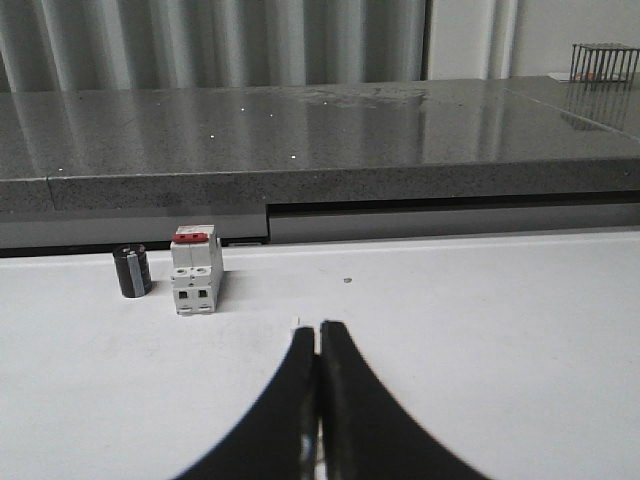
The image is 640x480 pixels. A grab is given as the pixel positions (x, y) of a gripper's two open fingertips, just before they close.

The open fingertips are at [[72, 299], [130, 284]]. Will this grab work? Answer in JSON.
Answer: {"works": false, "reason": "finger_hits_object"}

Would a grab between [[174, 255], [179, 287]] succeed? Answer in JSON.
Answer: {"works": false, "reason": "misses"}

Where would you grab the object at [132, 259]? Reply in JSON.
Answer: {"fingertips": [[106, 283], [160, 271]]}

